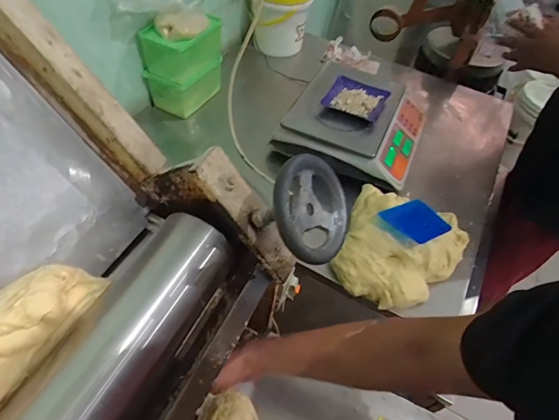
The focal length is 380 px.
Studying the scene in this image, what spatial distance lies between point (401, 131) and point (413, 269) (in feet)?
1.256

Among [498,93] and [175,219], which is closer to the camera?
[175,219]

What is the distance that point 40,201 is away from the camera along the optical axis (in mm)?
467

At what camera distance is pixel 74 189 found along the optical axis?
494mm

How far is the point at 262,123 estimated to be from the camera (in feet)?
3.212

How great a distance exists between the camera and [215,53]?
98.5 cm

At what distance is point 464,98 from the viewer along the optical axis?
1249 mm

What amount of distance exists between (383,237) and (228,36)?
85.7 centimetres

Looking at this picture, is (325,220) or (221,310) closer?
(325,220)

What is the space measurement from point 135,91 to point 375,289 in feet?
2.516

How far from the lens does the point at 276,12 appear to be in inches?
43.63

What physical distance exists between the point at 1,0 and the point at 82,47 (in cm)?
42.5

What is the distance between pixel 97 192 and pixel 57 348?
0.202 meters

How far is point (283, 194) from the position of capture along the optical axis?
391 millimetres

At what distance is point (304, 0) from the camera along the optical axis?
1.099 meters

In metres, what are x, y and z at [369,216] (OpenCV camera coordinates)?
(0.185, 0.012, 0.773)

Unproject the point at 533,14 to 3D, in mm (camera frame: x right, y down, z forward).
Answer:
(597, -459, 890)

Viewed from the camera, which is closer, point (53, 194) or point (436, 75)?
point (53, 194)

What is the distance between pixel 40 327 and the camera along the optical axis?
379 millimetres

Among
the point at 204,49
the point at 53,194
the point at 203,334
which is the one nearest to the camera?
the point at 53,194

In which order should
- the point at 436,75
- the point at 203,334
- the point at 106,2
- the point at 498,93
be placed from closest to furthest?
the point at 203,334 → the point at 106,2 → the point at 436,75 → the point at 498,93

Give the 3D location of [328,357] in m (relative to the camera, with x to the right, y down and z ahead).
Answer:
(0.066, 0.197, 0.507)

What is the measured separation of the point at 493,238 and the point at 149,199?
1370 mm
